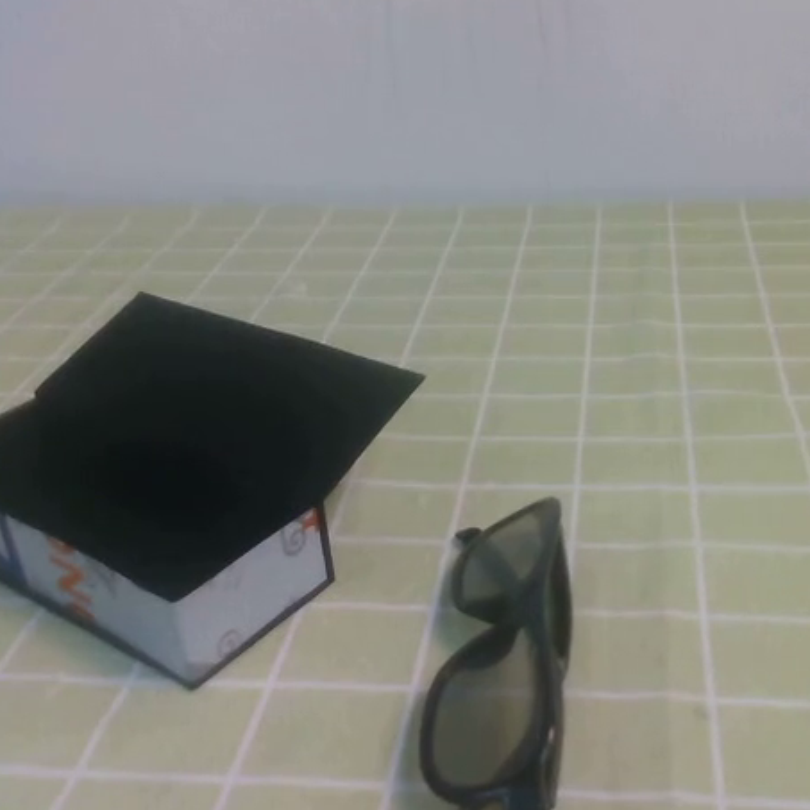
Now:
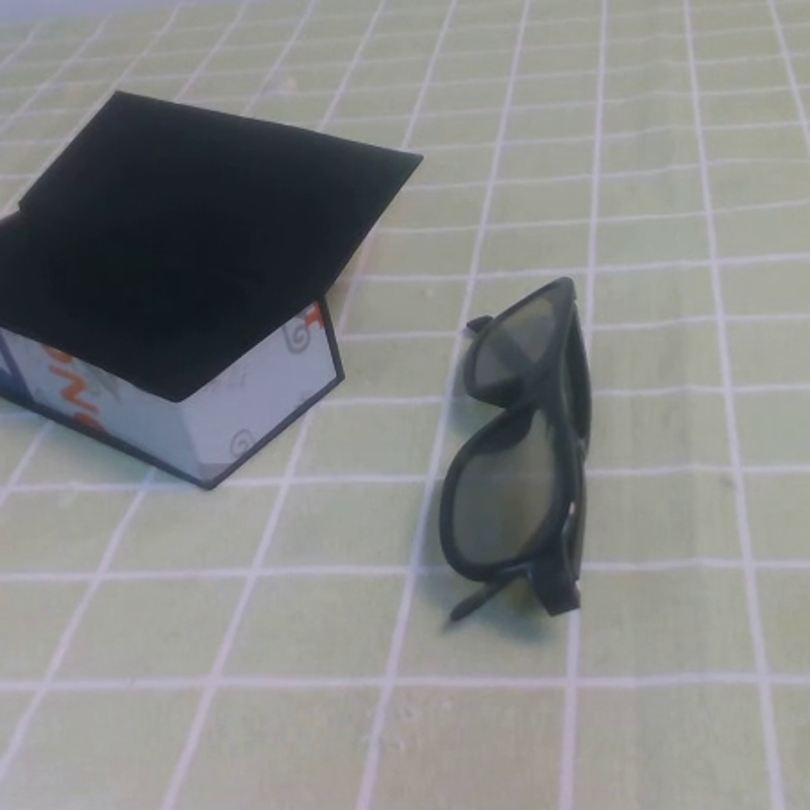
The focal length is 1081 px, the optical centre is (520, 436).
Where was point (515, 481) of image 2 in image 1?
[496, 700]
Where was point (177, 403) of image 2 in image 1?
[173, 602]
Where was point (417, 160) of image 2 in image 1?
[419, 379]
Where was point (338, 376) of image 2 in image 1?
[329, 578]
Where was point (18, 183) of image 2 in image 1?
[32, 366]
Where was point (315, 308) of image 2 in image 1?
[313, 513]
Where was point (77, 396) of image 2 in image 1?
[74, 586]
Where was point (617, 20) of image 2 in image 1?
[609, 250]
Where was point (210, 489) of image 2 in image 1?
[193, 688]
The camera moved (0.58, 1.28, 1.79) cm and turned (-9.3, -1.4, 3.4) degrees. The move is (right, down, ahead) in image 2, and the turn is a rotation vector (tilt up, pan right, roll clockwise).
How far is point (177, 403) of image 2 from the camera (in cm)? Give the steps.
In image 1: (173, 602)
Lens distortion: small
Without the rotation = (173, 602) rotated by (9.3, 1.4, -3.4) degrees = (211, 444)
Parallax in y = 444 - 403 = 41 px
Pixels from centre = 444 - 436 = 8 px
Depth = (focal length * move down - pixels from centre * move ahead) / parallax = (1081 * 1.28 - 8 * 1.79) / 41 = (1383.68 - 14.32) / 41 = 1369.36 / 41 = 33.4 cm
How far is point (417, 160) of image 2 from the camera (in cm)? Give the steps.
In image 1: (419, 379)
Lens distortion: small
Without the rotation = (419, 379) rotated by (9.3, 1.4, -3.4) degrees = (435, 206)
Parallax in y = 206 - 160 = 46 px
Pixels from centre = 206 - 436 = -230 px
Depth = (focal length * move down - pixels from centre * move ahead) / parallax = (1081 * 1.28 - (-230) * 1.79) / 46 = (1383.68 - (-411.7)) / 46 = 1795.38 / 46 = 39.0 cm
